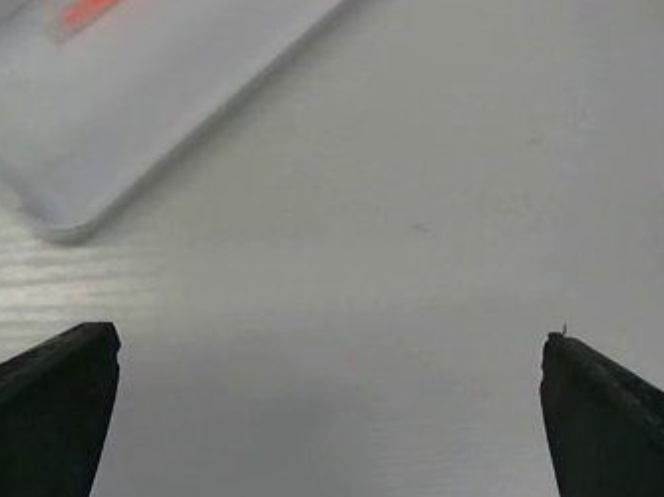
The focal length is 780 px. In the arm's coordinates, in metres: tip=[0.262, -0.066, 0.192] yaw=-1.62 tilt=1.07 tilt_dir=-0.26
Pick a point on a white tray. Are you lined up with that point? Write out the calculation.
White tray: at (62, 124)
Going straight down, the gripper lands at: (189, 362)
Gap right in the image ≈ -0.054 m
Gap up in the image ≈ 0.092 m
Image right, in the arm's axes = (cos(yaw), sin(yaw)) = (cos(-1.62), sin(-1.62)) = (-0.049, -0.999)
Image up, in the arm's axes = (-sin(yaw), cos(yaw)) = (0.999, -0.049)
Move = gap right · image right + gap up · image up = -0.054 · (-0.049, -0.999) + 0.092 · (0.999, -0.049) = (0.095, 0.049) m
New position = tip + move = (0.262, -0.066) + (0.095, 0.049) = (0.357, -0.017) m
Distance to move = √(0.095² + 0.049²) = 0.107 m
Lined up (within 0.02 m)? 0.107 ≥ 0.02, so no
